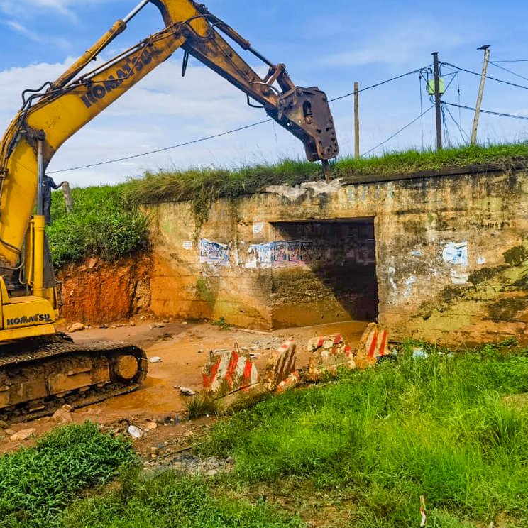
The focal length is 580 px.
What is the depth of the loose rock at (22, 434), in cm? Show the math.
Endpoints: (9, 438), (35, 431)
Actual span ≈ 30.2 cm
Span in pixels = sqrt((35 - 9)^2 + (438 - 431)^2) = 27 px
Depth = focal length * actual span / span in pixels = 580 * 30.2 / 27 = 648.7 cm
